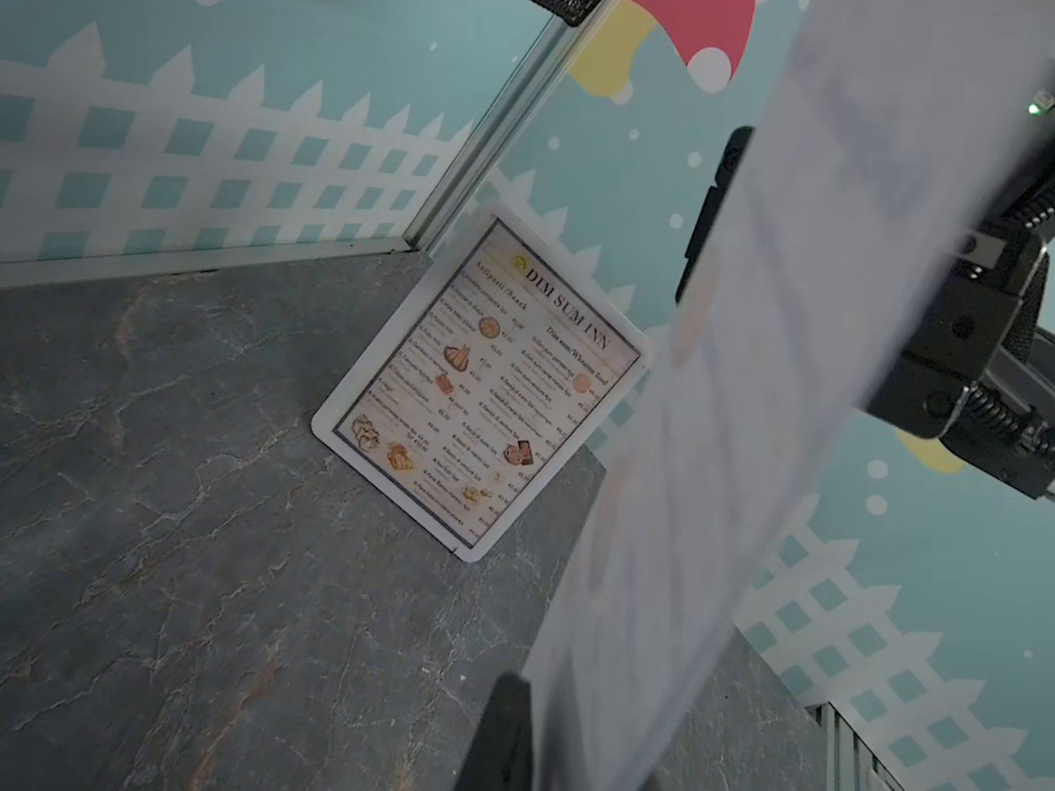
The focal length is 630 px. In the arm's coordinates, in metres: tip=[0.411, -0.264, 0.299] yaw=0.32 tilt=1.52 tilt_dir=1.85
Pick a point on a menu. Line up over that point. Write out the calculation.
Menu: pixel (511, 356)
Where the gripper would land: below the picture
Offset right in the picture ≈ 0.071 m
Offset up in the picture ≈ 0.346 m
Picture right, in the arm's axes = (cos(yaw), sin(yaw)) = (cos(0.32), sin(0.32)) = (0.949, 0.315)
Picture up, in the arm's axes = (-sin(yaw), cos(yaw)) = (-0.315, 0.949)
Move = offset right · picture right + offset up · picture up = 0.071 · (0.949, 0.315) + 0.346 · (-0.315, 0.949) = (-0.042, 0.351) m
Goal = tip + move = (0.411, -0.264) + (-0.042, 0.351) = (0.369, 0.087) m
Length of the move = √((-0.042)² + 0.351²) = 0.354 m
Lined up before the move (within 0.02 m)? 0.354 ≥ 0.02, so no
